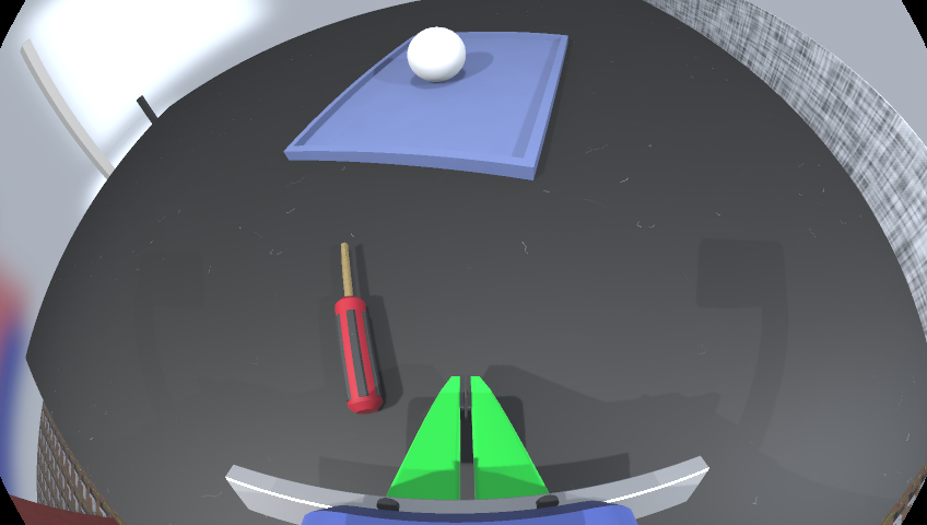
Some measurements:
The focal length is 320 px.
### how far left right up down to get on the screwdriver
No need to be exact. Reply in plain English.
About 5 cm to the left and 1 cm up.

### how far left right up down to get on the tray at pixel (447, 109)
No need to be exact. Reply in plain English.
About 1 cm to the left and 13 cm up.

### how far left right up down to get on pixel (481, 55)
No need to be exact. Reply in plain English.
About 2 cm to the right and 22 cm up.

